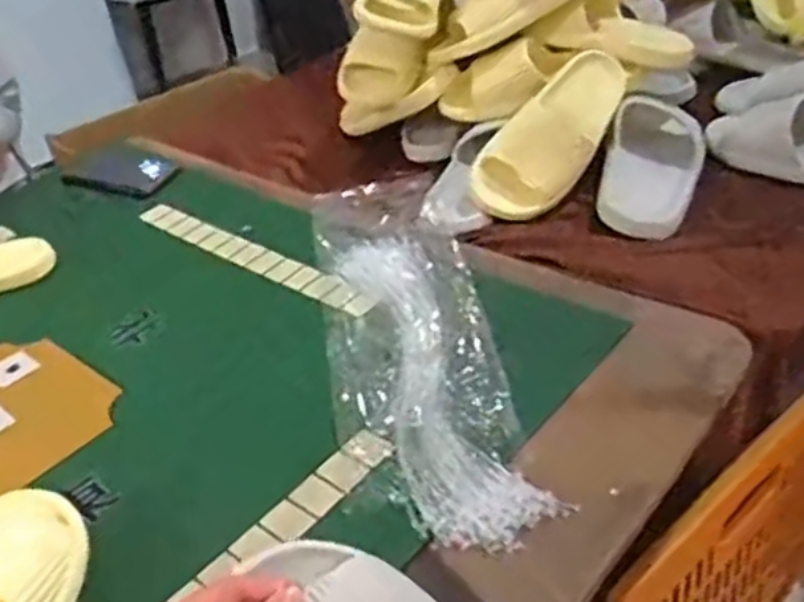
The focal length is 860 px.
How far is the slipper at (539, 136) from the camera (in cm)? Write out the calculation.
Edges: (483, 210), (625, 70)
Real span across the line of sight ≈ 23.3 cm
Span in pixels = √((625 - 483)² + (210 - 70)²) = 199 px
Distance = focal length × real span / span in pixels = 860 × 23.3 / 199 = 100.7 cm
